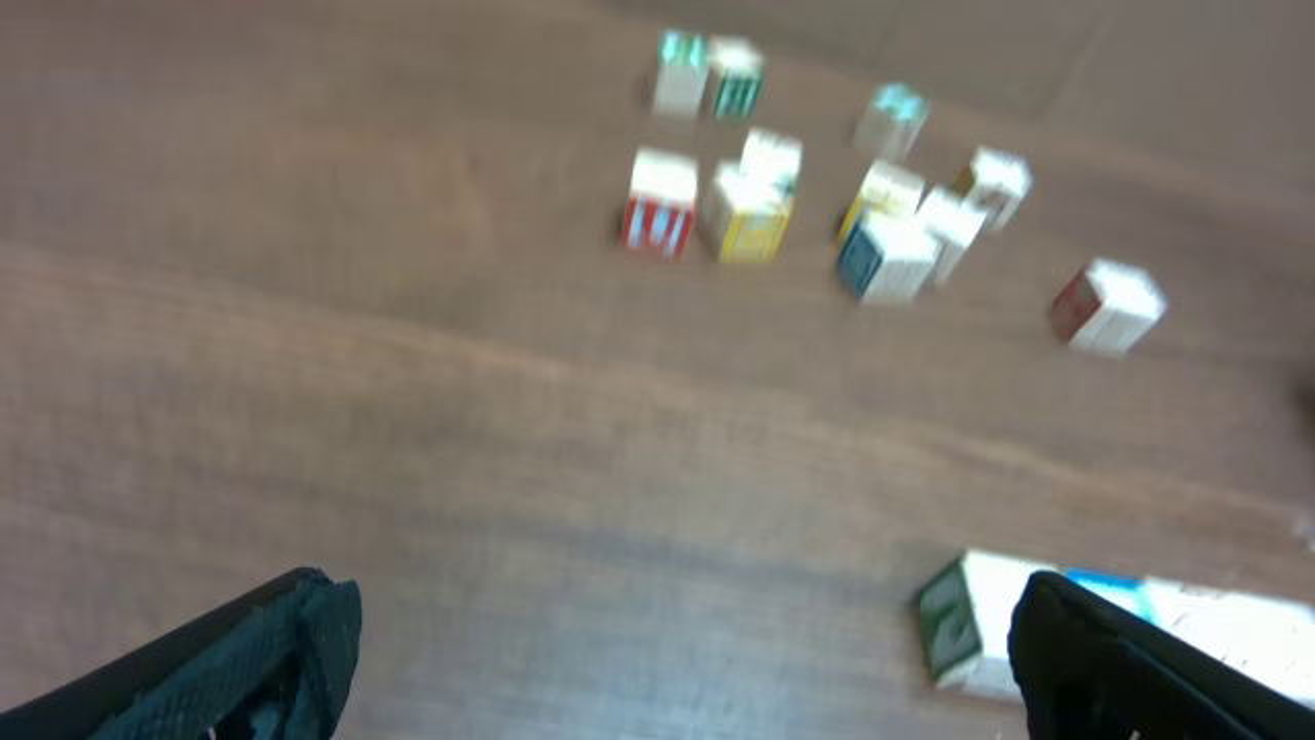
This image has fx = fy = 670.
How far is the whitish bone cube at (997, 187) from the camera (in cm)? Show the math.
Real size ≈ 3.5 cm
Edges: (968, 167), (1018, 202)
Apparent size = √((1018 - 968)² + (202 - 167)²) = 61 px
Distance = focal length × real size / apparent size = 670 × 3.5 / 61 = 38.4 cm
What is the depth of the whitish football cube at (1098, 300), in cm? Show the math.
Real size ≈ 4.2 cm
Edges: (1076, 278), (1137, 339)
Apparent size = √((1137 - 1076)² + (339 - 278)²) = 86 px
Distance = focal length × real size / apparent size = 670 × 4.2 / 86 = 32.7 cm
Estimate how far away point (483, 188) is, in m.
0.321
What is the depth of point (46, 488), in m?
0.184
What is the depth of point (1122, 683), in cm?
7.1
